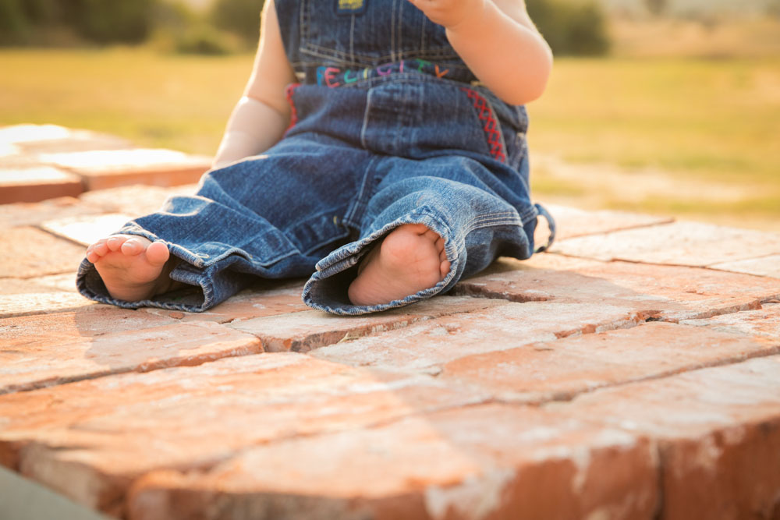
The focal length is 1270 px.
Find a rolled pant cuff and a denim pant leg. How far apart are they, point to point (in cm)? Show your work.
Rolled pant cuff: pixel (350, 257), depth ≈ 79.0 cm
Denim pant leg: pixel (249, 224), depth ≈ 88.1 cm
Offset in the image plane ≈ 7.6 cm
Depth offset = 88.1 - 79.0 = 9.1 cm
Total distance = √(offset in the image plane² + depth offset²) = √(7.6² + 9.1²) = 11.9 cm
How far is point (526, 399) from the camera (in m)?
0.62
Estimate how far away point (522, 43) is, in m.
0.89
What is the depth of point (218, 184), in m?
0.92
